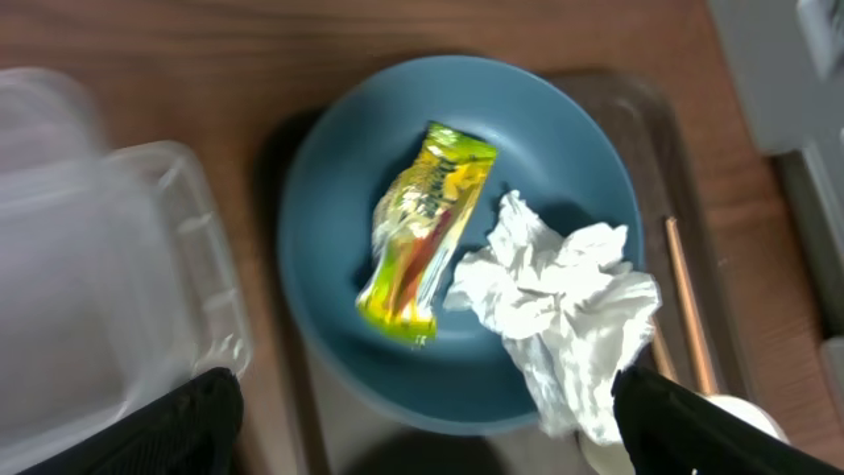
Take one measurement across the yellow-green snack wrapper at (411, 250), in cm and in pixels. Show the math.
Real span ≈ 12.8 cm
Opposite edges: (384, 331), (453, 131)
Apparent span = √((453 − 384)² + (331 − 131)²) = 212 px
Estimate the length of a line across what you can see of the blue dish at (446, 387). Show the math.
Real span ≈ 19.5 cm
Opposite edges: (350, 383), (552, 87)
Apparent span = √((552 − 350)² + (383 − 87)²) = 358 px
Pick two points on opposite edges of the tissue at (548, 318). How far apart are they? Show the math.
Real span ≈ 10.5 cm
Opposite edges: (450, 286), (639, 348)
Apparent span = √((639 − 450)² + (348 − 286)²) = 199 px
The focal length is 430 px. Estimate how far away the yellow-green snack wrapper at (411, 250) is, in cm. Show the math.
Distance = focal length × real span ÷ apparent span = 430 × 12.8 ÷ 212 = 26.0 cm
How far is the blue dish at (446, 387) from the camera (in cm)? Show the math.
Distance = focal length × real span ÷ apparent span = 430 × 19.5 ÷ 358 = 23.4 cm
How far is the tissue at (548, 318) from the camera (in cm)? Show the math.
Distance = focal length × real span ÷ apparent span = 430 × 10.5 ÷ 199 = 22.7 cm
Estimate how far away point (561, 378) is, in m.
0.224
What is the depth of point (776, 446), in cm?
6.0
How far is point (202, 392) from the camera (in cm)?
8.3
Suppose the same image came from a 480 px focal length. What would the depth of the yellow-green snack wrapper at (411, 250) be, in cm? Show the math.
Distance = focal length × real span ÷ apparent span = 480 × 12.8 ÷ 212 = 29.0 cm
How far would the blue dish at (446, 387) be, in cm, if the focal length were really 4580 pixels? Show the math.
Distance = focal length × real span ÷ apparent span = 4580 × 19.5 ÷ 358 = 249.5 cm
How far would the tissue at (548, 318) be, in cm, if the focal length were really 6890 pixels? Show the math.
Distance = focal length × real span ÷ apparent span = 6890 × 10.5 ÷ 199 = 363.5 cm
